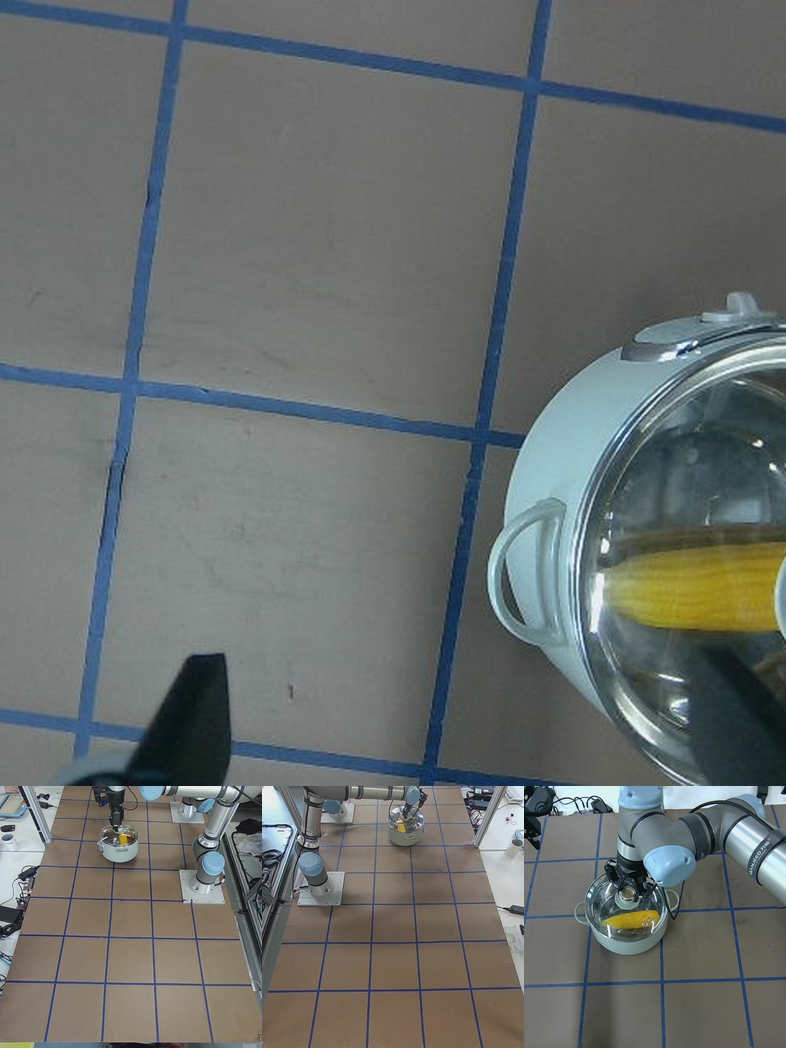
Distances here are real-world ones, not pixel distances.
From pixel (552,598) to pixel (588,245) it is 24.8 cm.
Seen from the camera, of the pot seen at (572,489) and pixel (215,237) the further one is pixel (215,237).
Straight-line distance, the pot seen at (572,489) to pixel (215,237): 29.3 cm.
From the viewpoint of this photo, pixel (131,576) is 52.0 cm away.
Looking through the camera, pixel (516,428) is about 51.9 cm away.
